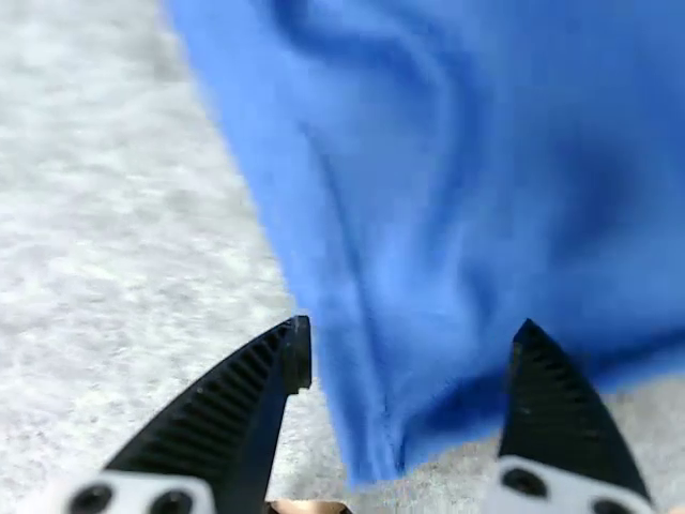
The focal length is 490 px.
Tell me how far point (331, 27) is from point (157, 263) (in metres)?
0.083

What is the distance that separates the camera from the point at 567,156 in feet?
0.404

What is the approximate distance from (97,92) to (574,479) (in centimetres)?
12.8

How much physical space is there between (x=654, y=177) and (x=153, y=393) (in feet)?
0.557

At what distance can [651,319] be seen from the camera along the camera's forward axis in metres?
0.144

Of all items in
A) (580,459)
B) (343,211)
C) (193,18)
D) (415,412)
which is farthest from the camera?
(415,412)

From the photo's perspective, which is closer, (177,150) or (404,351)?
(177,150)

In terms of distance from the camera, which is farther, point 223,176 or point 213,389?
point 223,176

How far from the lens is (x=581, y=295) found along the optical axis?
141 mm

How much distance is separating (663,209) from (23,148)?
0.169m

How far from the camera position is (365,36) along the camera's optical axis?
11.1 centimetres

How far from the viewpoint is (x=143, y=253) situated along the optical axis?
144mm

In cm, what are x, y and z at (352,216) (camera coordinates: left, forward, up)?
(-0.6, 13.3, 1.0)

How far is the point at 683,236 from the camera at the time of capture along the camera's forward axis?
0.132m

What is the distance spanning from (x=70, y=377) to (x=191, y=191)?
0.290ft

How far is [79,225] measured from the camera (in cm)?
13.9

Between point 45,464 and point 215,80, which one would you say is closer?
point 215,80

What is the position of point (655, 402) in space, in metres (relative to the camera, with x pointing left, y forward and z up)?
(-0.119, 0.178, -0.055)

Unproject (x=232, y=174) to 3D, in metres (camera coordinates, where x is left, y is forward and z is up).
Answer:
(0.026, 0.131, 0.021)

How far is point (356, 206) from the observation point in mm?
132

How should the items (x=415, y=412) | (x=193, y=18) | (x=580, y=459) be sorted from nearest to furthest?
1. (x=580, y=459)
2. (x=193, y=18)
3. (x=415, y=412)

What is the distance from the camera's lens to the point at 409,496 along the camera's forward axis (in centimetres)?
20.7

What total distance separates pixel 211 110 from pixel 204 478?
0.084m
